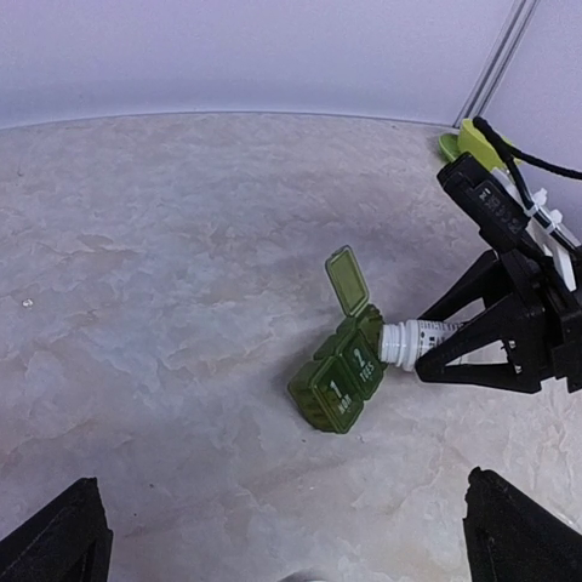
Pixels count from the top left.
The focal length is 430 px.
Query: After turning this image 90 degrees to the left, is the white pill bottle at pixel (415, 343) in the top or bottom half?
Result: top
Query: With respect to the white pill bottle at pixel (415, 343), does a leftward slide of the gripper in the camera image move it toward it or away from it?
Result: away from it
